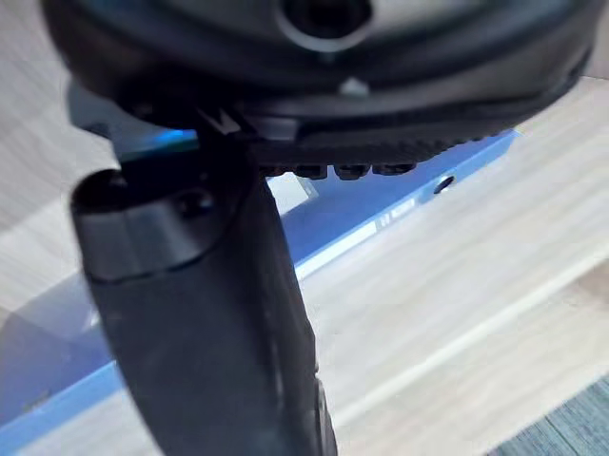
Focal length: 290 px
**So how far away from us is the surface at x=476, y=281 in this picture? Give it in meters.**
0.205 m

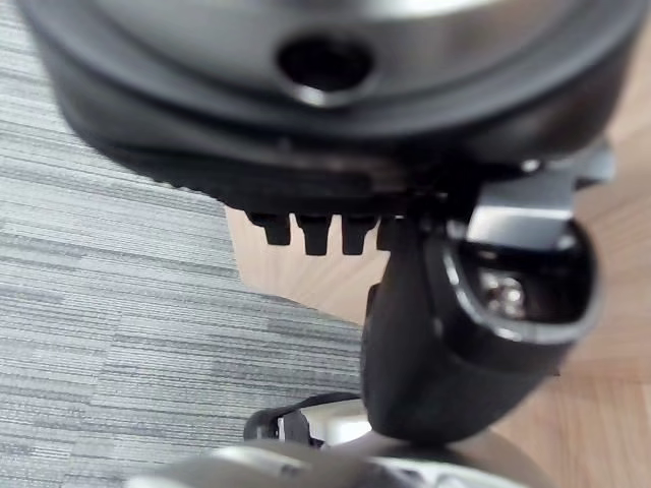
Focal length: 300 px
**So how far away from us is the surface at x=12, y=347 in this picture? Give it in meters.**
0.459 m

